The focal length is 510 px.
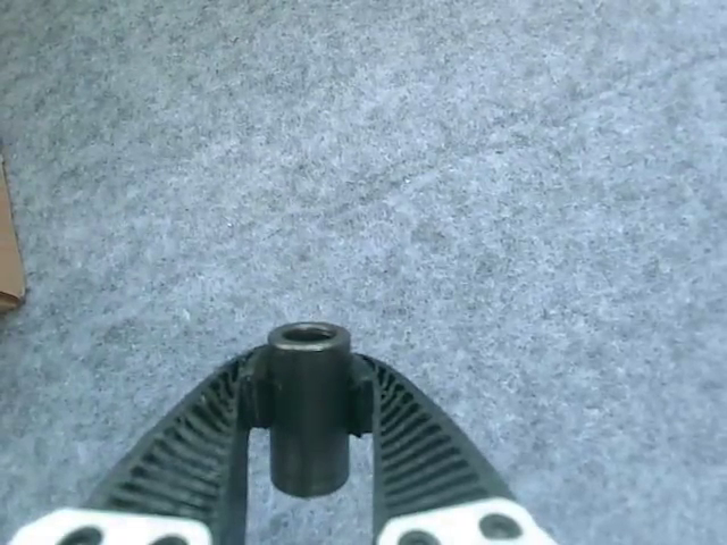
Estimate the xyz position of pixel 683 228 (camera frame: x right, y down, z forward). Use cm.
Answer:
(9.7, -1.4, 16.1)

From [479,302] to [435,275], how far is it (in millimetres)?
17

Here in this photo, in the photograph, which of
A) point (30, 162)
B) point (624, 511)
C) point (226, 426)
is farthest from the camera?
point (30, 162)

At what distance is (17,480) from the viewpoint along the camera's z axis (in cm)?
17.3

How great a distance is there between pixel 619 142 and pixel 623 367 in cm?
7.6

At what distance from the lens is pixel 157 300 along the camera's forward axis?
18.6 centimetres

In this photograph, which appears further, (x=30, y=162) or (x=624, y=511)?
(x=30, y=162)

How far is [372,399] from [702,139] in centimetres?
14.1

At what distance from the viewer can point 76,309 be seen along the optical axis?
0.191 meters

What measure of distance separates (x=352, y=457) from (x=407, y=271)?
6.1 centimetres

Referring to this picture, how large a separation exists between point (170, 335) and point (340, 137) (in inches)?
3.72

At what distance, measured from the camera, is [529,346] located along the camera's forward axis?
6.18 inches

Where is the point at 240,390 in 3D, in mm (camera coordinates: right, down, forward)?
(-28, 25, 110)

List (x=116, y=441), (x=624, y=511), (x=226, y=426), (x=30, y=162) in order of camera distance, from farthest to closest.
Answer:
1. (x=30, y=162)
2. (x=116, y=441)
3. (x=624, y=511)
4. (x=226, y=426)

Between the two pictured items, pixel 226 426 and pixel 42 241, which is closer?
pixel 226 426

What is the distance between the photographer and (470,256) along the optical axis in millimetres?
170

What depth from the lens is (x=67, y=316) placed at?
0.191 metres

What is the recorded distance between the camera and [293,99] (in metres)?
0.204

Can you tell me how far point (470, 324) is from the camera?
0.163 m

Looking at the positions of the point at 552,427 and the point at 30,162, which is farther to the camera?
the point at 30,162

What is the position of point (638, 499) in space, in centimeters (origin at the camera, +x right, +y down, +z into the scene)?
(7.2, 6.1, 13.9)

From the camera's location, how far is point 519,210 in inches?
6.77

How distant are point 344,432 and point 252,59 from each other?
0.163 metres
